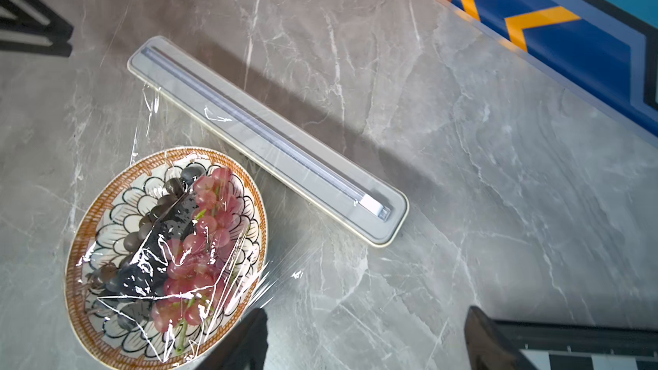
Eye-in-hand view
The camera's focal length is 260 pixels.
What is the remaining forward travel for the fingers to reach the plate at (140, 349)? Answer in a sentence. Only counting the approach direction, the plate at (140, 349) is forward of the fingertip plane by 8.4 cm.
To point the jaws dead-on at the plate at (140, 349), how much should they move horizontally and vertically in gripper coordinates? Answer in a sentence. To center the plate at (140, 349) on the tool axis, the gripper moves 20.9 cm left and 15.9 cm down.
